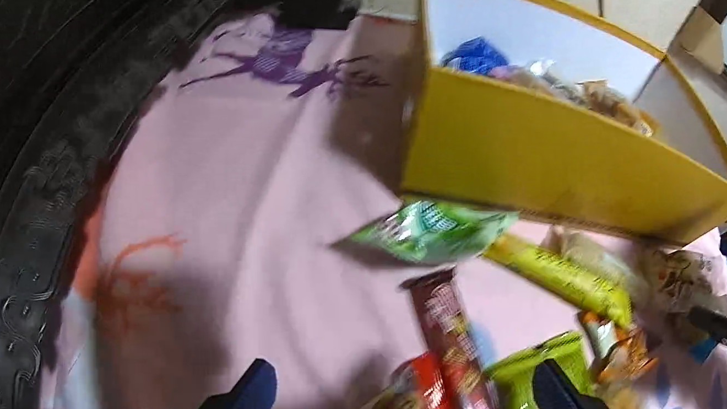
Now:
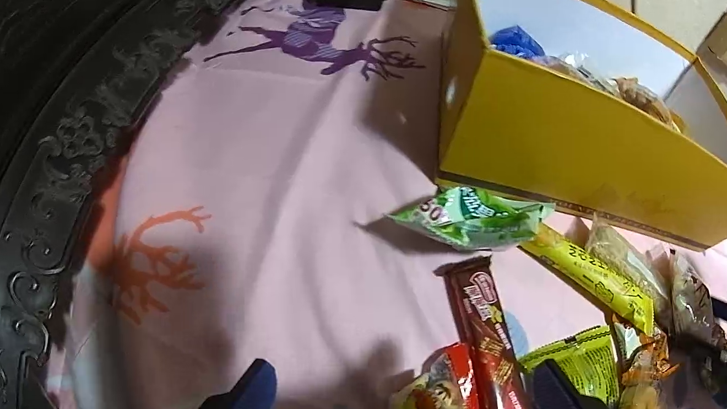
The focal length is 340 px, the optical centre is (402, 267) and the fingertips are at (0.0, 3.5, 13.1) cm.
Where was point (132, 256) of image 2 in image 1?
[114, 282]
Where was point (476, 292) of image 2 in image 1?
[439, 304]
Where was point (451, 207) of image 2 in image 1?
[411, 223]
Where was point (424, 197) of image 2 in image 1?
[386, 213]
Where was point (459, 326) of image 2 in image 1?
[423, 339]
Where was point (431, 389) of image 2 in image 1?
[397, 401]
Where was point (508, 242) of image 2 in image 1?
[463, 254]
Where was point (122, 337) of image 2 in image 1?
[108, 359]
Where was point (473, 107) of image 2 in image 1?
[427, 126]
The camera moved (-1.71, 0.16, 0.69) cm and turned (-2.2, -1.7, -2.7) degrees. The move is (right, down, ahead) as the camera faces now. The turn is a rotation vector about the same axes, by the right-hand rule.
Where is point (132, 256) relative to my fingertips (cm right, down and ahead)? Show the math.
Match in image 1: (114, 282)
Lens distortion: too large to triangulate
Estimated depth ≈ 17.8 cm
Right of the camera ≈ -18.5 cm
Down from the camera ≈ -0.8 cm
Offset = (right, down, depth) - fingertips = (-18.5, -0.8, 17.8) - (0.0, 3.5, 13.1) = (-18.5, -4.3, 4.7) cm
Between the fingers? no
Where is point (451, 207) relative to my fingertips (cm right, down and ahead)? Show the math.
Match in image 1: (411, 223)
Lens distortion: too large to triangulate
Estimated depth ≈ 20.4 cm
Right of the camera = (x - centre x) · depth / focal length = (451 - 402) · 20.4 / 340 = 2.9 cm
Down from the camera = (y - centre y) · depth / focal length = (207 - 267) · 20.4 / 340 = -3.6 cm
Offset = (right, down, depth) - fingertips = (2.9, -3.6, 20.4) - (0.0, 3.5, 13.1) = (2.9, -7.1, 7.3) cm
Between the fingers? no
